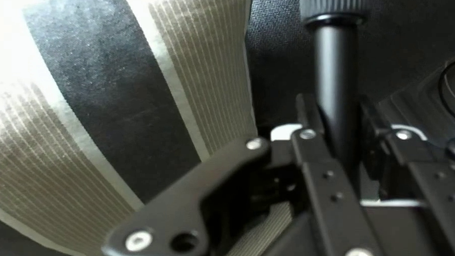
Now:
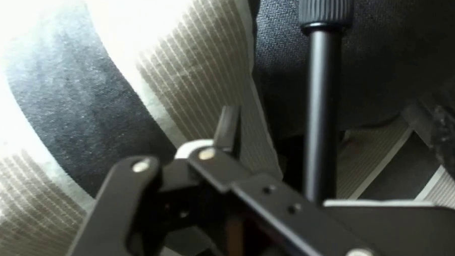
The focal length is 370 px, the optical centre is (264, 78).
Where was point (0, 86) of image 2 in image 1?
[11, 7]
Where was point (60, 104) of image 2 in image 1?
[68, 30]
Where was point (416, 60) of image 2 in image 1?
[393, 49]
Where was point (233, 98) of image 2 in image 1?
[227, 52]
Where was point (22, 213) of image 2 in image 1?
[17, 136]
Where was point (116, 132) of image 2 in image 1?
[118, 65]
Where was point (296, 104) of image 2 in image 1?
[279, 85]
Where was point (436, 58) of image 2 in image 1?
[410, 49]
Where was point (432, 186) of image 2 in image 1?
hidden
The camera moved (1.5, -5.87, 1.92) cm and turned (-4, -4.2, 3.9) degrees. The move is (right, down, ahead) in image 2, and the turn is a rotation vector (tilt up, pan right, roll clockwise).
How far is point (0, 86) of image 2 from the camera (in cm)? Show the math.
Same point in image 1: (11, 7)
Lens distortion: small
Corrected for the turn = (11, 7) rotated by (4, 4.2, -3.9) degrees = (41, 0)
Disparity in y = 0 - 86 = -86 px
Pixels from centre = 0 - 78 = -78 px
Depth = (focal length * move down - pixels from centre * move ahead) / disparity = (370 * (-5.87) - (-78) * 1.92) / (-86) = (-2171.9 - (-149.76)) / (-86) = -2022.14 / (-86) = 23.5 cm
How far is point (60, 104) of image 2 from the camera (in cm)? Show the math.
Same point in image 1: (68, 30)
Lens distortion: small
Corrected for the turn = (68, 30) rotated by (4, 4.2, -3.9) degrees = (96, 18)
Disparity in y = 18 - 104 = -86 px
Pixels from centre = 18 - 78 = -60 px
Depth = (focal length * move down - pixels from centre * move ahead) / disparity = (370 * (-5.87) - (-60) * 1.92) / (-86) = (-2171.9 - (-115.2)) / (-86) = -2056.7 / (-86) = 23.9 cm
